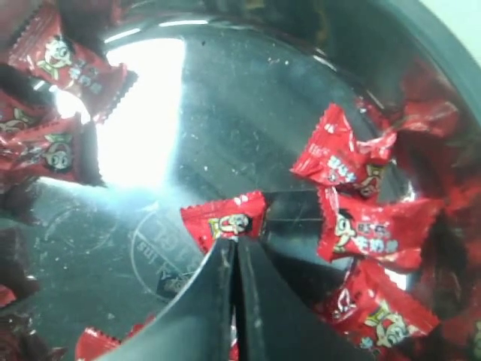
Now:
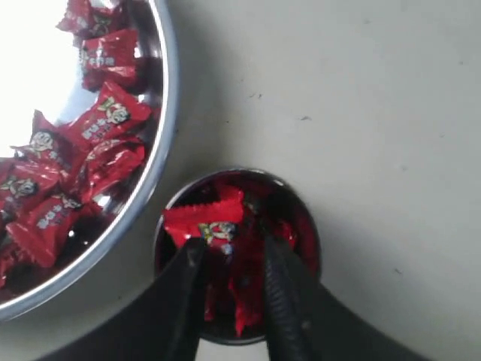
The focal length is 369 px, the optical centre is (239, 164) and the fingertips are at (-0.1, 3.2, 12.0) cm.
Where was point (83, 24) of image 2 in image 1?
[347, 176]
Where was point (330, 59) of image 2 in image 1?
out of view
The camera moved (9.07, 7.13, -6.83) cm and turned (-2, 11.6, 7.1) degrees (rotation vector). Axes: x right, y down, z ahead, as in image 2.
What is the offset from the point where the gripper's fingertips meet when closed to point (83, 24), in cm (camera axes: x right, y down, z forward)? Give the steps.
Same point in image 1: (347, 176)
Lens distortion: small
With the camera's turn undone = (347, 176) rotated by (2, -11.6, -7.1) degrees = (269, 154)
Disparity in x = 269 − 83 = 186 px
Pixels from centre = 269 − 239 = 30 px
Depth = (focal length × move right − pixels from centre × move ahead) / disparity = (369 × 9.07 − 30 × (-6.83)) / 186 = (3346.83 − (-204.9)) / 186 = 3551.73 / 186 = 19.1 cm
Right of the camera ≈ -7.9 cm
Down from the camera ≈ -7.1 cm
From the fingertips = (right, down, depth) − fingertips = (-7.9, -7.1, 19.1) − (-0.1, 3.2, 12.0) = (-7.8, -10.3, 7.1) cm
If I closed now, would that point be between the fingertips? no
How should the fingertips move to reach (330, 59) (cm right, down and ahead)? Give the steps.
Same point in image 1: out of view, so can't triangulate
Depth ≈ 22.7 cm
Right of the camera = (x − centre x) × depth / focal length = (330 − 239) × 22.7 / 369 = 5.6 cm
Down from the camera = (y − centre y) × depth / focal length = (59 − 164) × 22.7 / 369 = -6.5 cm
From the fingertips = (right, down, depth) − fingertips = (5.6, -6.5, 22.7) − (-0.1, 3.2, 12.0) = (5.7, -9.7, 10.7) cm
If I closed now, would that point be between the fingertips? no
